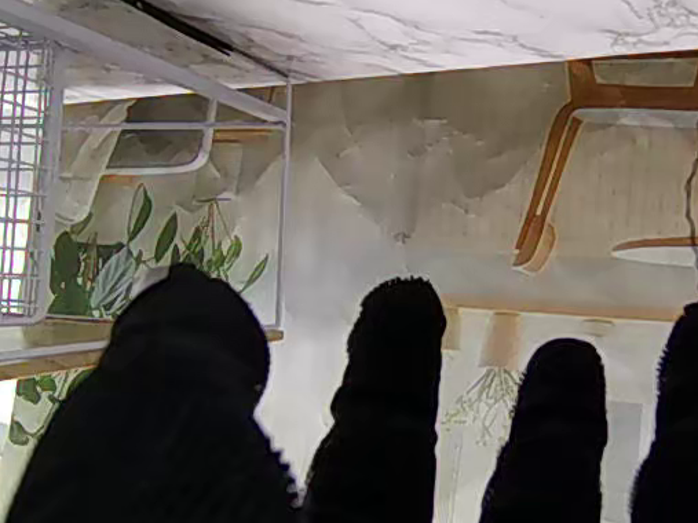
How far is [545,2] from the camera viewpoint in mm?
346

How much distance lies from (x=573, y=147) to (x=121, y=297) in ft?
1.899

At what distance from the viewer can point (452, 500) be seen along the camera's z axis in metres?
0.647

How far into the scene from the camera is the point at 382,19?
1.302 ft

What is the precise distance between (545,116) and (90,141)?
2.044ft

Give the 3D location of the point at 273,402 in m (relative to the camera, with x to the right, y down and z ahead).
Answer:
(-0.070, 0.142, 0.791)

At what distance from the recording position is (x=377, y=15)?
39.3 centimetres

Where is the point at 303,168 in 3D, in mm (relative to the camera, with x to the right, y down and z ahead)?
(-42, -98, 817)

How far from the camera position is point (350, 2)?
379mm

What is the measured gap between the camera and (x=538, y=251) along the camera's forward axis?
0.641 meters

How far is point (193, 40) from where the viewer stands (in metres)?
0.450

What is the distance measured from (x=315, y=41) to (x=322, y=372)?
386mm

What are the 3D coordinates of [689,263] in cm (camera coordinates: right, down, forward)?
(27.2, 0.2, 56.4)

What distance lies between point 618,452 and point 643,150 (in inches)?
9.88

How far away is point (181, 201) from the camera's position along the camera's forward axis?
937 mm

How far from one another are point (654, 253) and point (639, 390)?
0.112 m

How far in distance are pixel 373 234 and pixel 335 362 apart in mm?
129

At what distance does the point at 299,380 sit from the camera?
77.4 centimetres
